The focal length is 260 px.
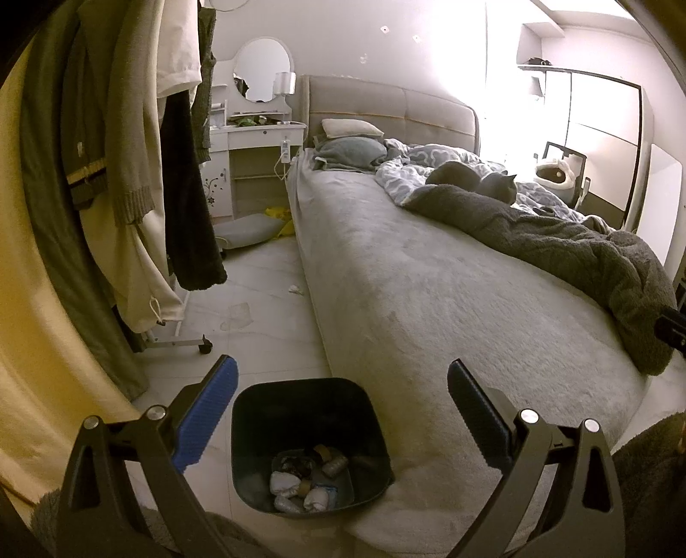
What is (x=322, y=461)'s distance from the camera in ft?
1.637

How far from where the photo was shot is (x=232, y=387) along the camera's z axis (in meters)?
0.101

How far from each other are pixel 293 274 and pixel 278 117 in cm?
118.9

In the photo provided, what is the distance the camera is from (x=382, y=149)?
1282 millimetres

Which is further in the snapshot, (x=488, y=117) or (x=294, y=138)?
(x=488, y=117)

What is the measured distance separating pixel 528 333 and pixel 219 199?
1728mm

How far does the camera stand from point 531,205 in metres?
1.048

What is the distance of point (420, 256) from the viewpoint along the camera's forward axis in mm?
468

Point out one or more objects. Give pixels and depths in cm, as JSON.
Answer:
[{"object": "bed", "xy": [429, 301], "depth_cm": 36.0}, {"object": "pale tiled floor", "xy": [257, 301], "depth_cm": 102.1}, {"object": "trash bin", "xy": [309, 442], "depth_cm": 51.4}]

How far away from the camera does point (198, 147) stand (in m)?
0.828

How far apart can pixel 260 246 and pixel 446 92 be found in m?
2.023

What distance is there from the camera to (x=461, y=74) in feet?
5.335

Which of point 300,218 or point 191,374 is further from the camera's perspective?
point 300,218

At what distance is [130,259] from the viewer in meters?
0.394

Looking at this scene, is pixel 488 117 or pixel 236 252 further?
pixel 488 117

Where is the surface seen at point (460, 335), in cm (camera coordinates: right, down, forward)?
(14.9, 6.4, 29.8)

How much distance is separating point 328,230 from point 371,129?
1040mm

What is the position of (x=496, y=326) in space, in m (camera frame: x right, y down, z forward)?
(0.209, 0.056, 0.306)
